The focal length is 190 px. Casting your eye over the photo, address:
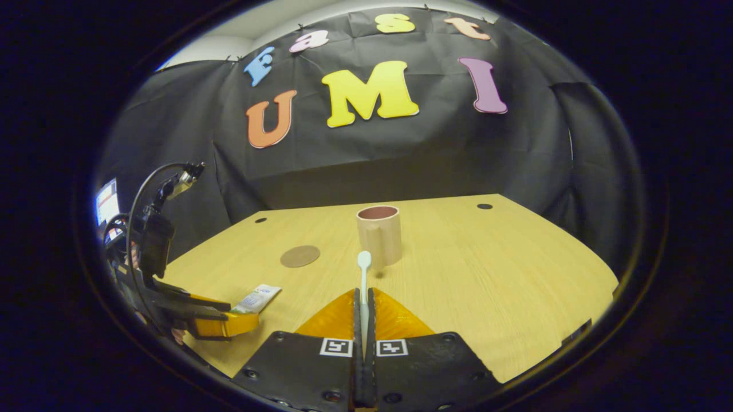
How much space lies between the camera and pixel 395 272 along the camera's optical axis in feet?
0.920

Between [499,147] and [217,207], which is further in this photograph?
[217,207]

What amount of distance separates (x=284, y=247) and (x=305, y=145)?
486 millimetres

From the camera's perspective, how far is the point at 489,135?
522 millimetres

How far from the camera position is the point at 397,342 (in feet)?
0.212

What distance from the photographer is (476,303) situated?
0.178 m

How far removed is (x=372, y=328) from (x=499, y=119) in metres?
0.784

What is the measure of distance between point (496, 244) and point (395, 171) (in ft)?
1.533

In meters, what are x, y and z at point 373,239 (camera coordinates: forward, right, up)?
(0.249, 0.006, -0.045)

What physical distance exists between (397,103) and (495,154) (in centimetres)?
43.3

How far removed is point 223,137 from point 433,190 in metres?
1.135

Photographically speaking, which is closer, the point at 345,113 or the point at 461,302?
the point at 461,302

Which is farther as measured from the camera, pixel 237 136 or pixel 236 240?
pixel 237 136

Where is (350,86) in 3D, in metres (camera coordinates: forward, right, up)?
(0.585, -0.075, 0.580)

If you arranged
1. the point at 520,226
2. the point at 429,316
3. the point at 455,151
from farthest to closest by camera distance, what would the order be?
the point at 455,151 → the point at 520,226 → the point at 429,316

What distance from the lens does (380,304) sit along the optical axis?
11.3cm

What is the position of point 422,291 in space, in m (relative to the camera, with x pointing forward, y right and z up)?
(0.225, 0.075, -0.128)

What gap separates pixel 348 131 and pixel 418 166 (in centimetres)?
30.7

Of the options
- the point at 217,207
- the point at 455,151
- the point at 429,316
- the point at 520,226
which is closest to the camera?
the point at 429,316

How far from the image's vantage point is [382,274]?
278 mm

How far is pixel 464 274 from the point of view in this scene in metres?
0.241

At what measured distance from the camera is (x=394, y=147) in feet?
2.065

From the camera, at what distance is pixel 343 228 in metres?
0.486
